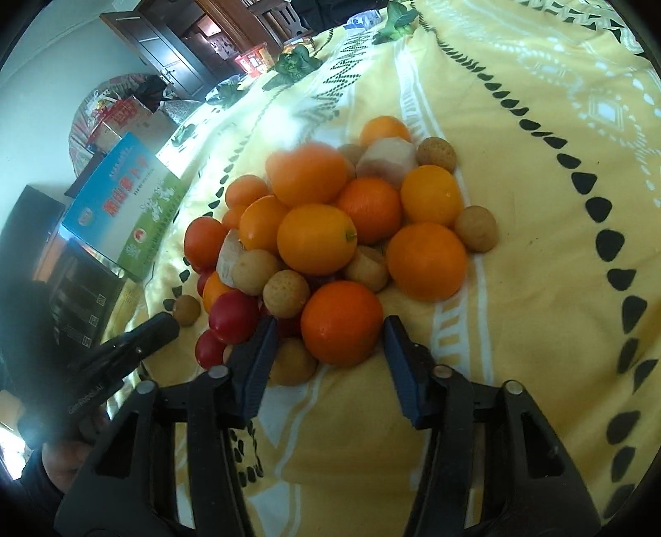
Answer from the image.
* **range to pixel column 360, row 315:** 10 cm
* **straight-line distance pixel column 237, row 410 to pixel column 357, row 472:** 6 cm
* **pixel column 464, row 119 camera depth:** 14 cm
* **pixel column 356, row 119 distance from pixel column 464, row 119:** 10 cm
